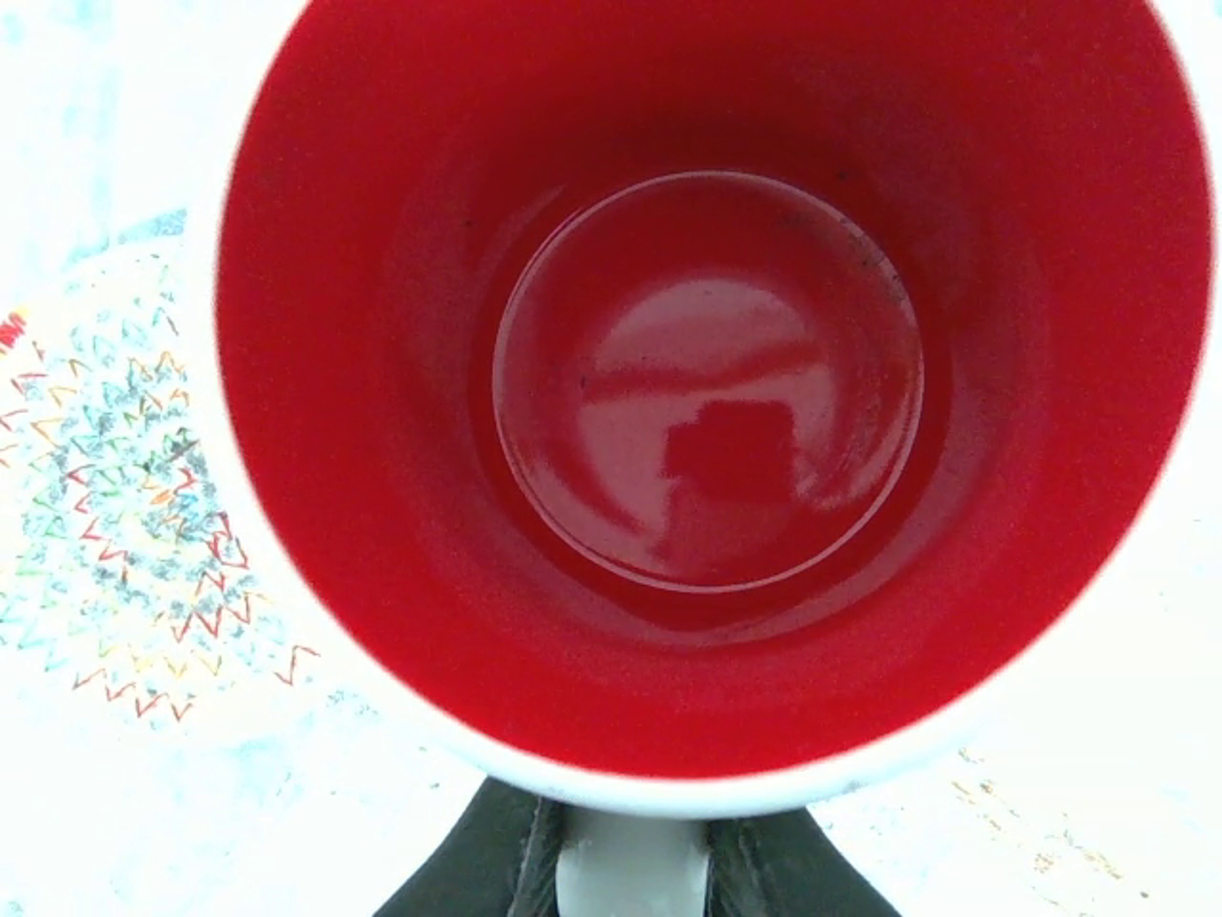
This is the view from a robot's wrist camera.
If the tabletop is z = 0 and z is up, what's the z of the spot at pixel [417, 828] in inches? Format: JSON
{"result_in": 0.0}
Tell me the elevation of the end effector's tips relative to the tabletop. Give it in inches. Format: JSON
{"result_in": 2.1}
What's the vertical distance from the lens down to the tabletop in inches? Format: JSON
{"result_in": 5.7}
